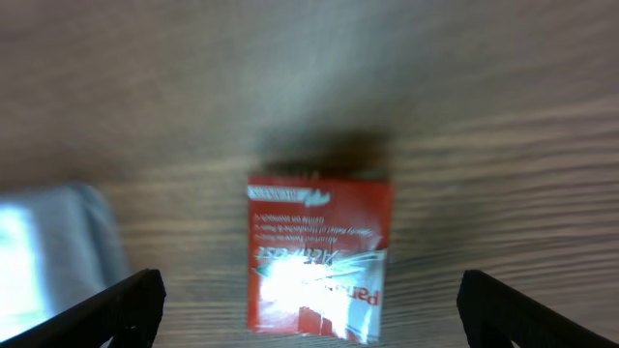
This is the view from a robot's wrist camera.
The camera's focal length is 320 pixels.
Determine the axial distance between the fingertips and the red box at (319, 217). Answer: 2.3 inches
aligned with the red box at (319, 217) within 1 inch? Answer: yep
